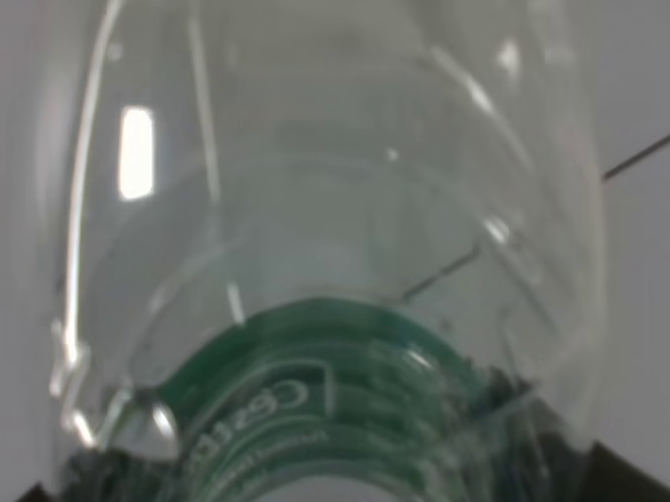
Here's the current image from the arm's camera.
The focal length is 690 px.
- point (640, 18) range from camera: 38 centimetres.
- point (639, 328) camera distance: 40 centimetres.
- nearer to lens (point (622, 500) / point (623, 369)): Point (622, 500).
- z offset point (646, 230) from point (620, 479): 30 centimetres.
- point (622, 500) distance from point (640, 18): 36 centimetres.
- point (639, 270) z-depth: 39 centimetres.
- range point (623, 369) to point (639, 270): 6 centimetres.
